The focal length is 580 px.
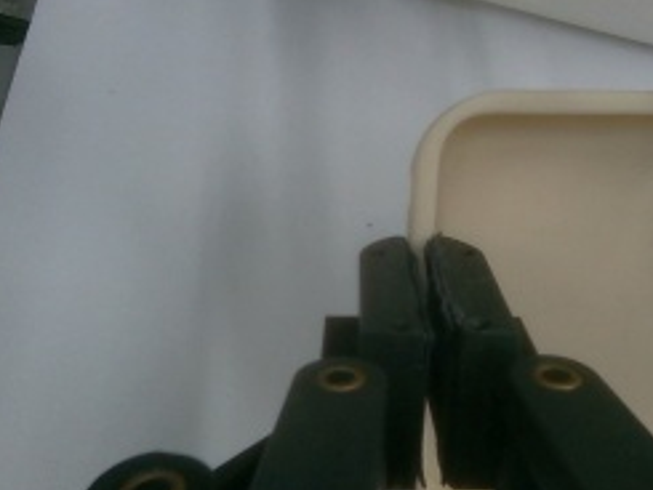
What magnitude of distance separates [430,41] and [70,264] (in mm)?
167

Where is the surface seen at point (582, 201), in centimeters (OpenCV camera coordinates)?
(4.1, -0.7, 9.1)

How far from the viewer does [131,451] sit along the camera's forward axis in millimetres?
154

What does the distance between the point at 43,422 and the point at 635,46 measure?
0.994 ft

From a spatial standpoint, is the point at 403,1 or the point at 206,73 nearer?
the point at 206,73

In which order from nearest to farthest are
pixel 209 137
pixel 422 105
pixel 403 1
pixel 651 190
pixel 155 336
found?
pixel 651 190 < pixel 155 336 < pixel 209 137 < pixel 422 105 < pixel 403 1

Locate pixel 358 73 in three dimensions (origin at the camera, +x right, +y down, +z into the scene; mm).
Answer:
(13, -67, 227)

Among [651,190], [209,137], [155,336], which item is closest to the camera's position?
[651,190]

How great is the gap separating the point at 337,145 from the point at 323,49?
0.144 ft

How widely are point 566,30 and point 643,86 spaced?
47mm

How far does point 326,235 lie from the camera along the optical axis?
0.636 ft

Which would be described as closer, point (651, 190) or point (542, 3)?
point (651, 190)

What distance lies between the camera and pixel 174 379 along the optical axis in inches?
6.43

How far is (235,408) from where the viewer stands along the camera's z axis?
0.539 feet

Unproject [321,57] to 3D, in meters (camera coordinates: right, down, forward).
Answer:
(-0.002, -0.072, 0.225)

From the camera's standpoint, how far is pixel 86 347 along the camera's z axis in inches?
6.35

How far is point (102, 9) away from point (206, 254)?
0.324 ft

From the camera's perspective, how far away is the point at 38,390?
0.154 m

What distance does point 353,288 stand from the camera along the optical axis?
0.618ft

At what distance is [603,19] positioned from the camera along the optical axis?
26.7cm

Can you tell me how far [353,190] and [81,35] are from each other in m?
0.105

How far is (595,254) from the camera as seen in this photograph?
9.2cm

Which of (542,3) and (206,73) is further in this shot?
(542,3)
